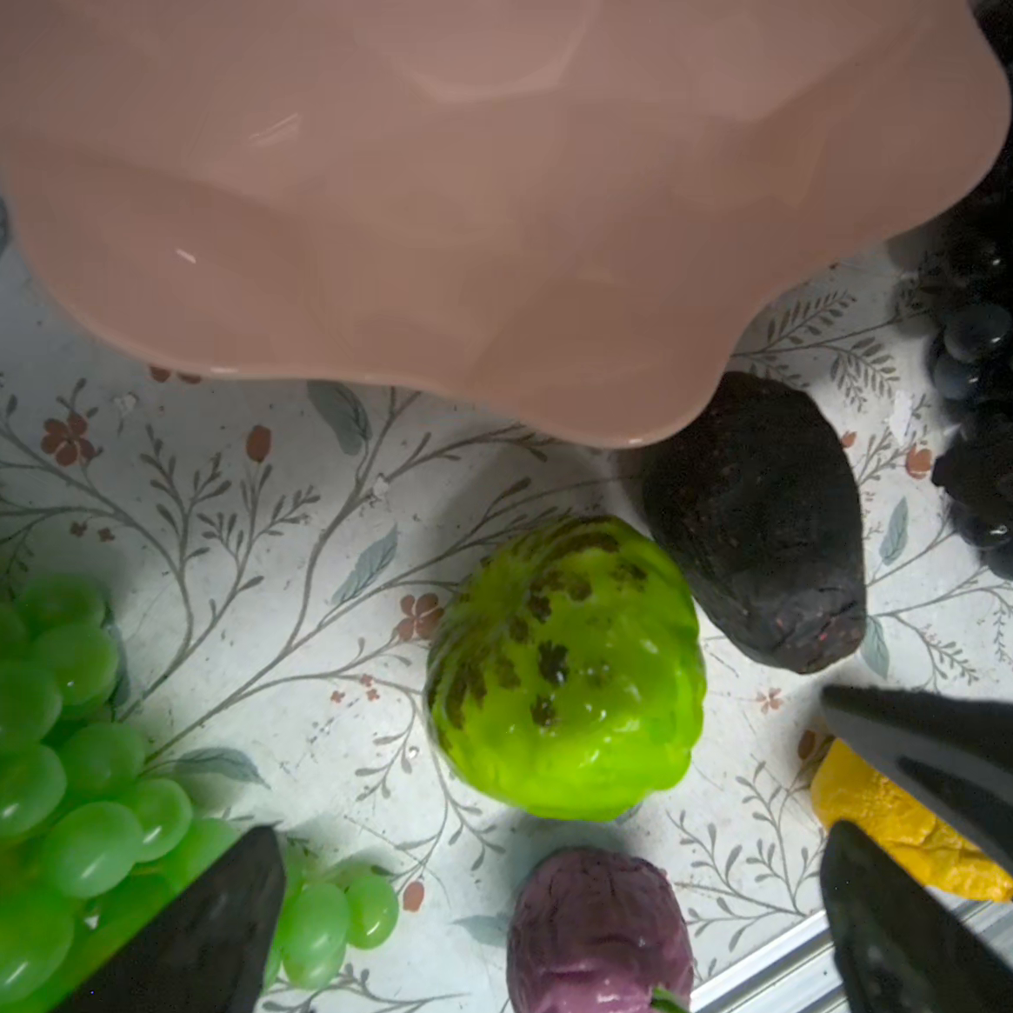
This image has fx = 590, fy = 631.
Judging by eye, the purple fruit near (600, 950) is 6.5 inches from the camera.
The lime-green fruit near (568, 669) is at a depth of 4.9 inches.
The estimated distance from the purple fruit near (600, 950) to the lime-green fruit near (568, 669) is 3.7 inches.
In reality, the lime-green fruit near (568, 669) is 2.6 inches wide.
